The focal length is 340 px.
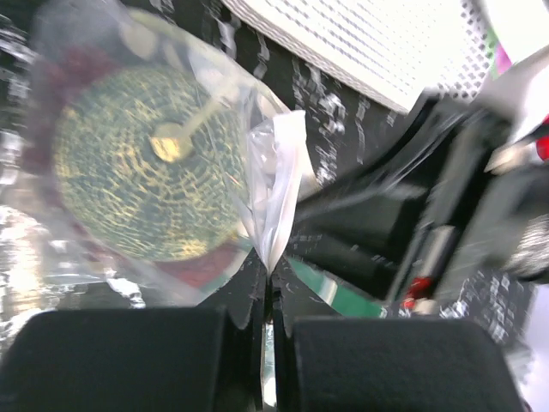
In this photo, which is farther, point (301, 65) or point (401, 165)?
point (301, 65)

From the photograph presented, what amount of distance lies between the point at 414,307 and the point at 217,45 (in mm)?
282

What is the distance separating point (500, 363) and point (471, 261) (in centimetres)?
13.0

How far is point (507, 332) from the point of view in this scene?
0.68m

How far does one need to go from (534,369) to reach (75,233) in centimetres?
94.5

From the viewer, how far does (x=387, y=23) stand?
0.39 metres

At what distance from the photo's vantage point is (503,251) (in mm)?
148

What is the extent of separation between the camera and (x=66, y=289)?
30.4cm

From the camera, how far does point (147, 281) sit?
33.6cm

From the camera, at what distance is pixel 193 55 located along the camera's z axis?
11.99 inches

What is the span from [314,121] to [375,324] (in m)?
0.36

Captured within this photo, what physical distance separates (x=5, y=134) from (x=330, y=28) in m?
0.32

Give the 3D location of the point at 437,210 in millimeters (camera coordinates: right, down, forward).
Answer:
(71, 1, 145)

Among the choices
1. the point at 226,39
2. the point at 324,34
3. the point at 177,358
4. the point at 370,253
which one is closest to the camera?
the point at 177,358

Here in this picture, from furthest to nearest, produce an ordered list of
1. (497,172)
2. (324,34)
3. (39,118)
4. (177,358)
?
(324,34)
(39,118)
(497,172)
(177,358)

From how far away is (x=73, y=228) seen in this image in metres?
0.29

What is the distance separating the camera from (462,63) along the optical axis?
15.93 inches

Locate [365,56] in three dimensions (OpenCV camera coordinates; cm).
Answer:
(10.3, -17.6, 38.2)

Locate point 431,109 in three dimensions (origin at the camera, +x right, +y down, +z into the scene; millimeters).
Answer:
(71, -46, 152)

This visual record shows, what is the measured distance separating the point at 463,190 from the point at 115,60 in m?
0.28

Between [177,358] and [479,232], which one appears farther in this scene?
[479,232]

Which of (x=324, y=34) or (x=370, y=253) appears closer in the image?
(x=370, y=253)

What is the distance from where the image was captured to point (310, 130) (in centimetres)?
37.8
